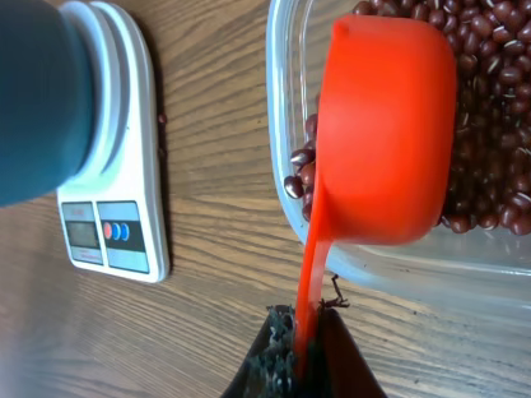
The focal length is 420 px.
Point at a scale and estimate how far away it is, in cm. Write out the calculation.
Position in the image: (110, 204)
Edges: (94, 2), (116, 274)
Size in pixels = sqrt((116 - 94)^2 + (274 - 2)^2) = 273 px
True size ≈ 20.9 cm
Distance = focal length * true size / size in pixels = 420 * 20.9 / 273 = 32.2 cm
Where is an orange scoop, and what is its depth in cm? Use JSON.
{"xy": [385, 139], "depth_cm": 9.3}
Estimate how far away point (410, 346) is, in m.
0.19
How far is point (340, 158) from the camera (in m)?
0.09
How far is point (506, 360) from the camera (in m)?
0.16
